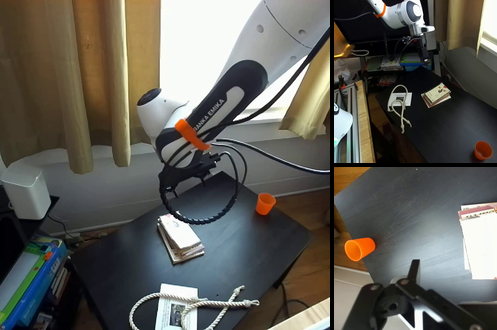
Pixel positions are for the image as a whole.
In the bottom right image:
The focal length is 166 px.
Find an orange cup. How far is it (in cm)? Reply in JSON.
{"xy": [365, 247], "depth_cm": 59.1}
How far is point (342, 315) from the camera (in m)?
0.901
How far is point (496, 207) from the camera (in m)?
0.426
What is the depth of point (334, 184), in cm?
128.7
